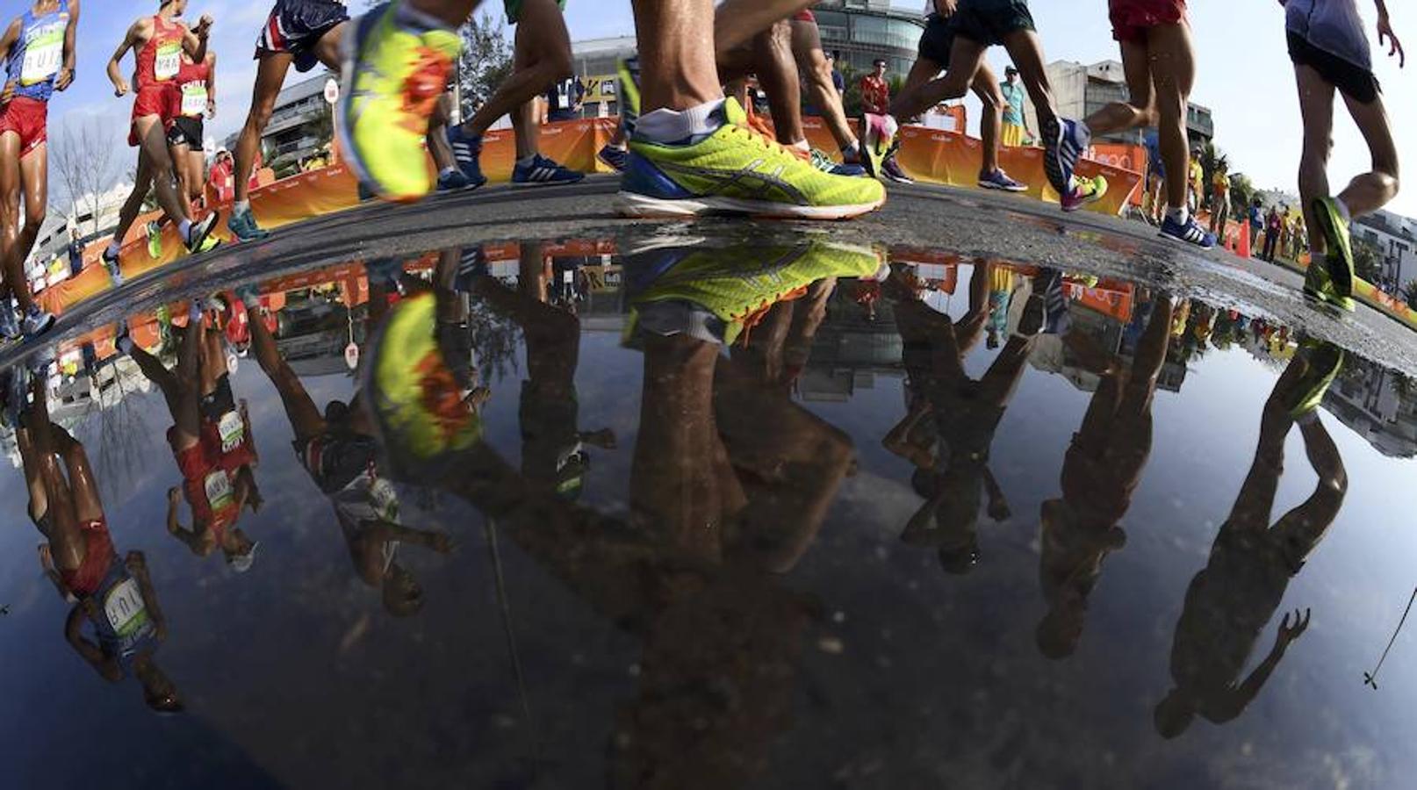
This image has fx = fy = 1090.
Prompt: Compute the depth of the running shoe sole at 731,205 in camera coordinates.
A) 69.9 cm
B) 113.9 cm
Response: B)

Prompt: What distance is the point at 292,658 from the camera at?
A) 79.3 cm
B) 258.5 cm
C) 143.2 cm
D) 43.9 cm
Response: D)

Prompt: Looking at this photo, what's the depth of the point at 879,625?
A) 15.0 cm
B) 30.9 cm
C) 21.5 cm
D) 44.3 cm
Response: D)

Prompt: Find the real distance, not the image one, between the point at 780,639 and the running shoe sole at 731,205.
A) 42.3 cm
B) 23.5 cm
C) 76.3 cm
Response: C)

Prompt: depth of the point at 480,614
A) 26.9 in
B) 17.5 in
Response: B)

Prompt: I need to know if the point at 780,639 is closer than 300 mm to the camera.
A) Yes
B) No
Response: B)

